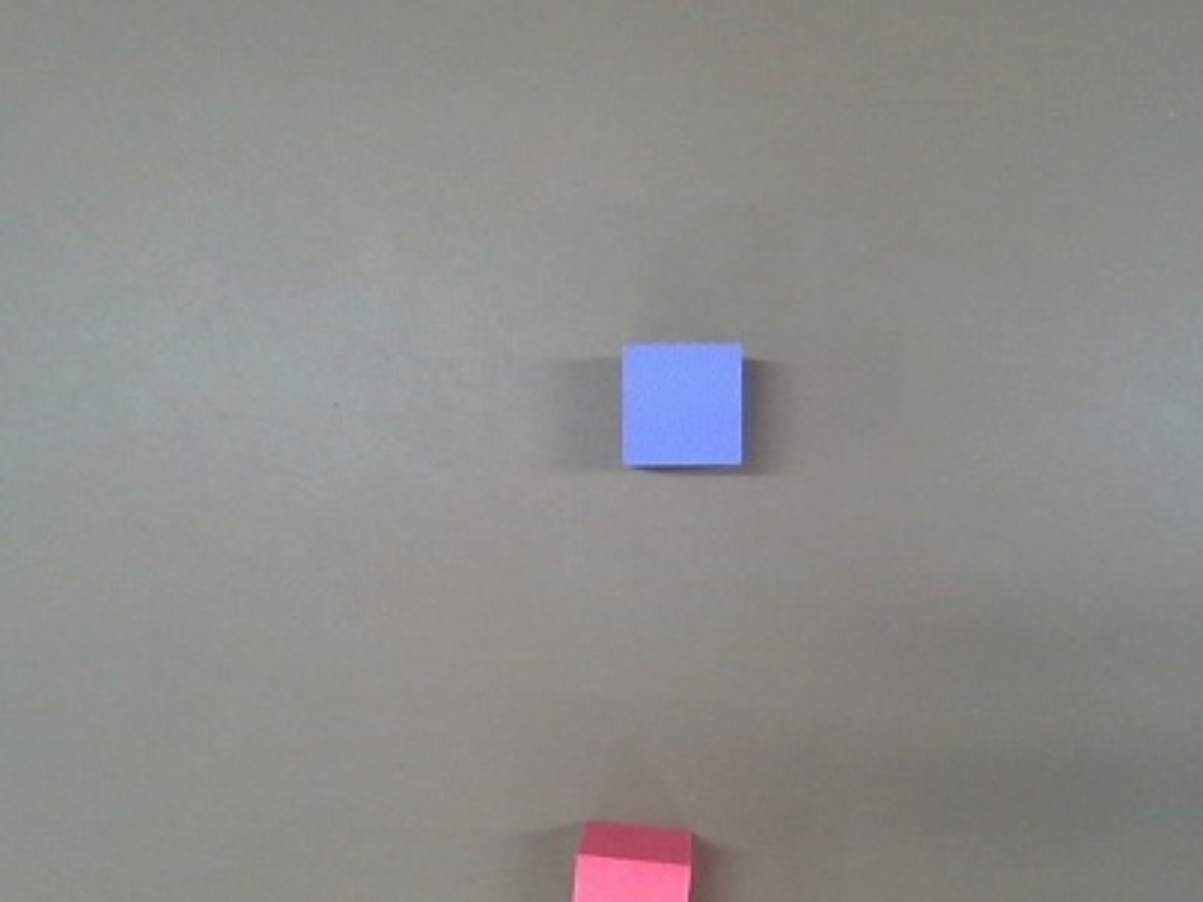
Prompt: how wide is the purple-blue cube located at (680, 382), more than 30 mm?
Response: Yes.

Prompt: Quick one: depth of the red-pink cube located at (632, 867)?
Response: 610 mm.

